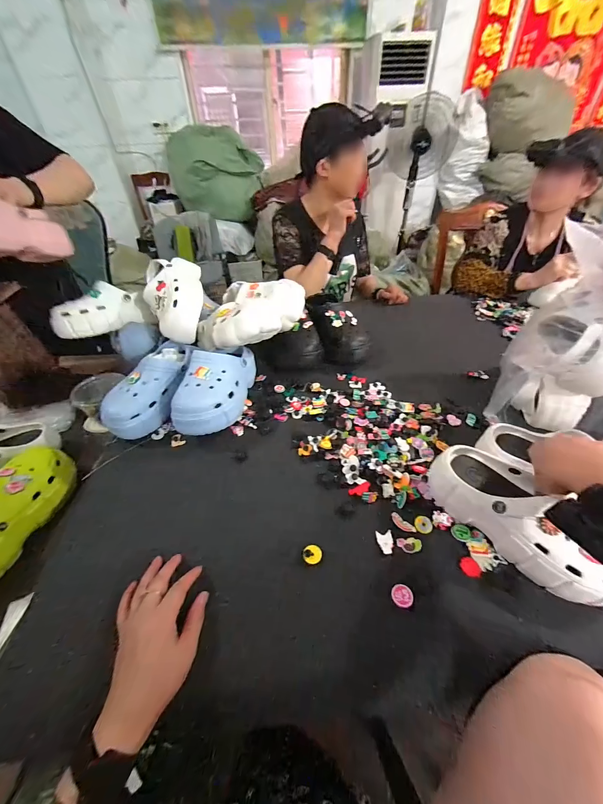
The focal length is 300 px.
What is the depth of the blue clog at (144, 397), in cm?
60.2
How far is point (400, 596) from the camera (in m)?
0.371
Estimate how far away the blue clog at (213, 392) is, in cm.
61.5
